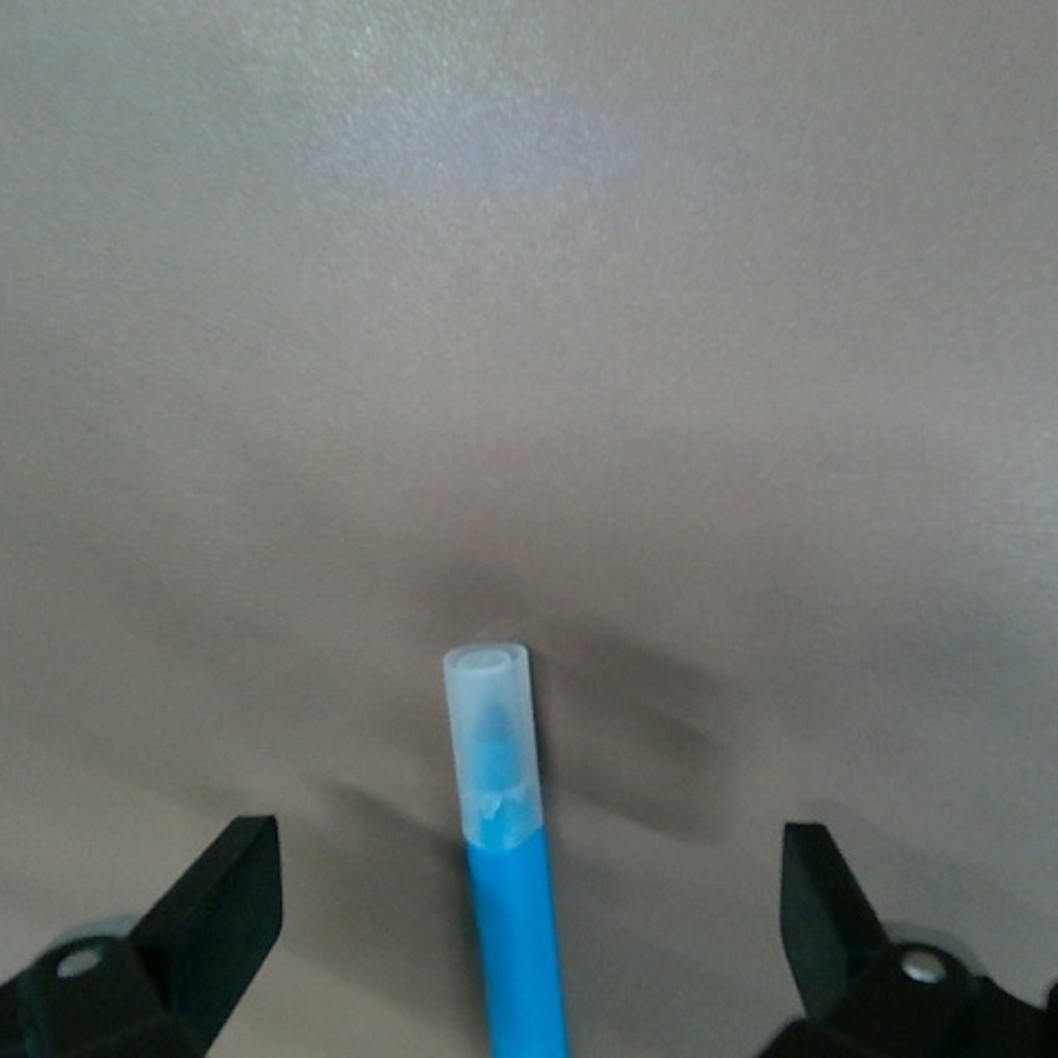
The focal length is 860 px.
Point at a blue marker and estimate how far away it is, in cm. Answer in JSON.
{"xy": [486, 677], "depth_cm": 15.7}
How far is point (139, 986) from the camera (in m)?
0.101
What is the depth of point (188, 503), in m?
0.161
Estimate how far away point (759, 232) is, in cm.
14.5
